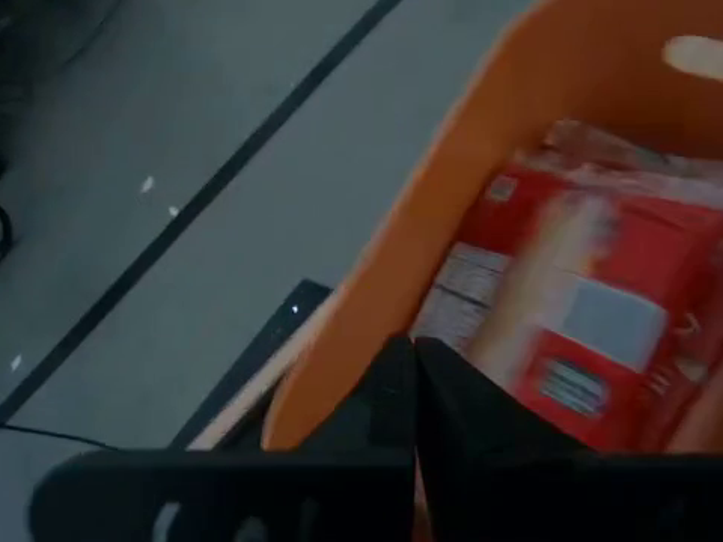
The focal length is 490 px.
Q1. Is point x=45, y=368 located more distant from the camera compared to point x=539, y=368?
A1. Yes

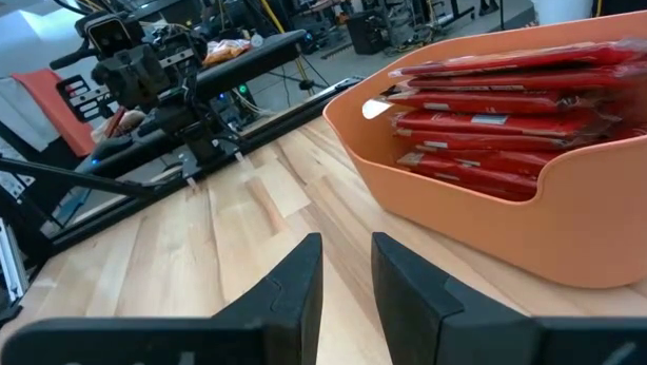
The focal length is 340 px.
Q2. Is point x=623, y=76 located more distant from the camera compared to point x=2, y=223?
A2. No

